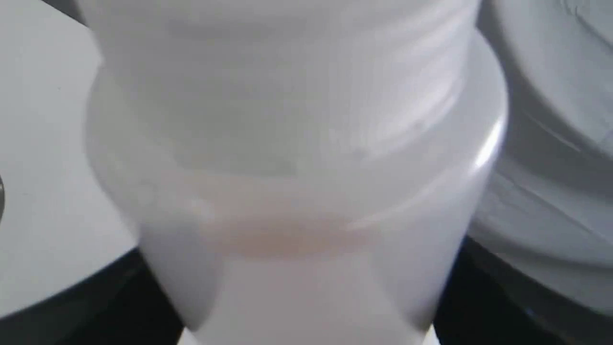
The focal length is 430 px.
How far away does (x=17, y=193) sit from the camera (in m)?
0.344

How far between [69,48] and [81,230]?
20.6 cm

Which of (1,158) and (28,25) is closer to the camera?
(1,158)

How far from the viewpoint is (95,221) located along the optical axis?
359 mm

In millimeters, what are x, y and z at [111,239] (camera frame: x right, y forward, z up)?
(-162, 357, -64)

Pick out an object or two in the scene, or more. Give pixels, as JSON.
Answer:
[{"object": "whitish bottle", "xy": [297, 143]}]

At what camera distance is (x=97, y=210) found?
1.198 feet

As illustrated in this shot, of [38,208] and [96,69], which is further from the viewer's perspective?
[96,69]

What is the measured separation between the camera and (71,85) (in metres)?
0.423

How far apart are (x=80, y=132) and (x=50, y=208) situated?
0.271ft

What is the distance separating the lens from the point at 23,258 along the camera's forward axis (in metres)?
0.320

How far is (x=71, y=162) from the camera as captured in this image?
1.242ft

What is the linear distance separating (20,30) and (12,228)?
216mm

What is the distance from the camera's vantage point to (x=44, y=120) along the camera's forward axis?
0.388m

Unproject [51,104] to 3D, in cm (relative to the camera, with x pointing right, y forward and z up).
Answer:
(-23.7, 40.1, 5.4)

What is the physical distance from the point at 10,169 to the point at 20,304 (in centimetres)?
11.4

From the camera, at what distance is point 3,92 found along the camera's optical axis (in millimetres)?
384
